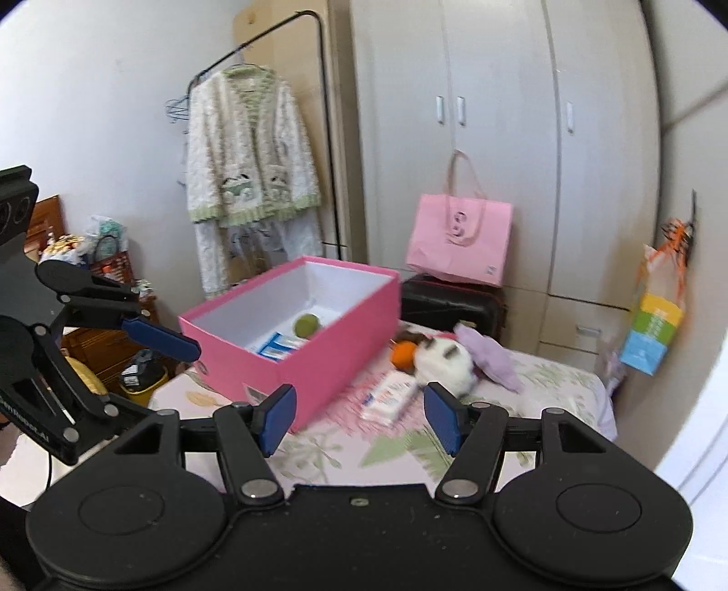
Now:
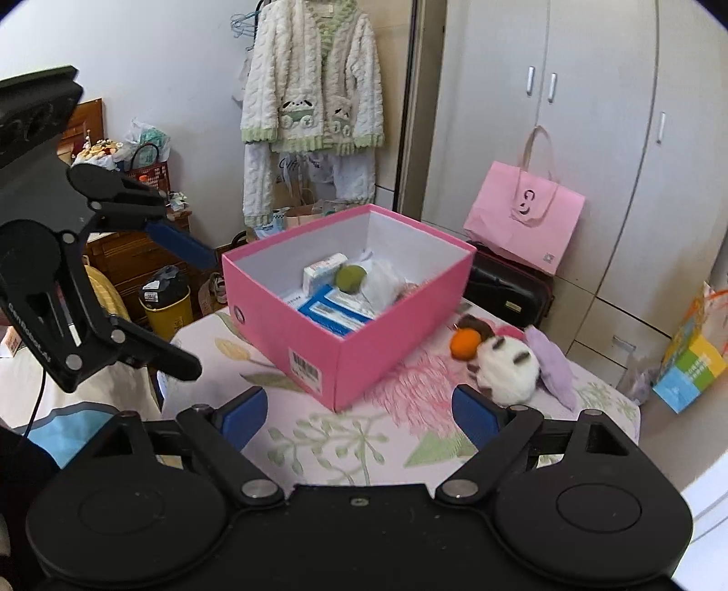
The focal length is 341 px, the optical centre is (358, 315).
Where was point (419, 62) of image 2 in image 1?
[341, 118]
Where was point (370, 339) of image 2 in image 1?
[307, 361]
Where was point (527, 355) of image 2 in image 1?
[455, 348]
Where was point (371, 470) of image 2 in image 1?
[329, 475]
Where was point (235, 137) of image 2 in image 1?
[186, 220]
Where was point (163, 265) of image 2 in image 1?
[138, 351]
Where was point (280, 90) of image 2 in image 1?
[218, 168]
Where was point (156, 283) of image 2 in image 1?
[134, 367]
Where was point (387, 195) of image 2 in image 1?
[333, 250]
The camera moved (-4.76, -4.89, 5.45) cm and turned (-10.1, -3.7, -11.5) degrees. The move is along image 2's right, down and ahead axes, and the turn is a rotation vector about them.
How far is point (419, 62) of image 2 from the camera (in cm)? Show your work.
Same point in image 1: (341, 118)
Lens distortion: too large to triangulate
Depth by eye ≈ 103.9 cm
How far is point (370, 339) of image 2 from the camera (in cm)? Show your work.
Same point in image 1: (307, 361)
Lens distortion: small
Corrected for the turn = (307, 361) rotated by (10.1, 3.7, 11.5) degrees = (327, 292)
Shift in y = 292 - 339 = -47 px
Pixels from centre = 292 - 315 = -23 px
Depth = (focal length · move down - pixels from centre · move ahead) / shift = (341 · (-4.89) - (-23) · 5.45) / (-47) = (-1667.49 - (-125.35)) / (-47) = -1542.14 / (-47) = 32.8 cm
